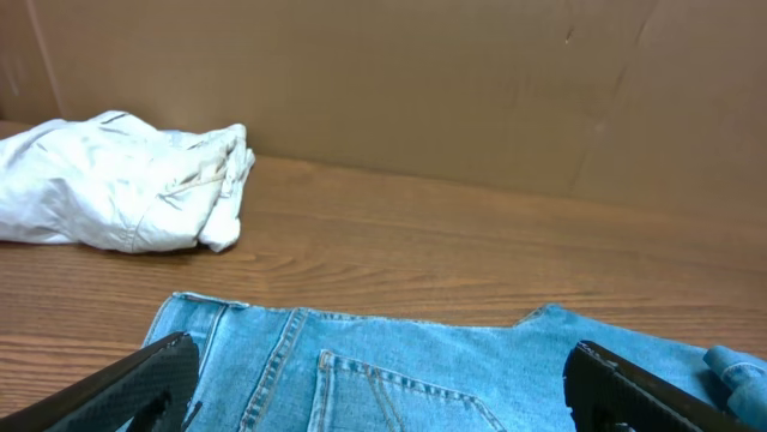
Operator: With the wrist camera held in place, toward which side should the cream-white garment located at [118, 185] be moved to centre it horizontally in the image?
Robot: right
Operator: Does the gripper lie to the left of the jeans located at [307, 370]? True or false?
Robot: False
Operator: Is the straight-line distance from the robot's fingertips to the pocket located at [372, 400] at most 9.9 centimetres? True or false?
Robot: False
